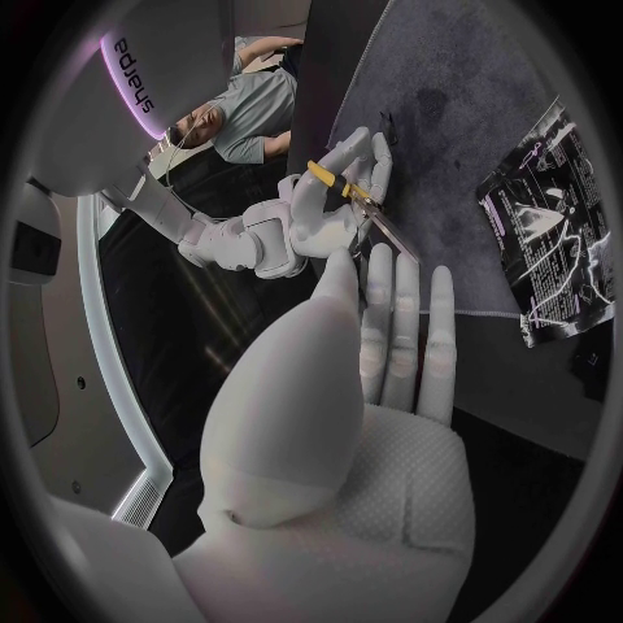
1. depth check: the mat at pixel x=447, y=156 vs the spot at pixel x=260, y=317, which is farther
spot at pixel x=260, y=317
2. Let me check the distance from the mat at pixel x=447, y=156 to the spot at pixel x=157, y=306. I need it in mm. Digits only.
1691
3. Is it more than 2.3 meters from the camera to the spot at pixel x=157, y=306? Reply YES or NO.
NO
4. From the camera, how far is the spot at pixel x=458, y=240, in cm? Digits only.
15.0
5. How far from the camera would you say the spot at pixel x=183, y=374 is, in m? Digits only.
1.147
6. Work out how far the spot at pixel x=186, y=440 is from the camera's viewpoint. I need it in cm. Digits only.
113.3
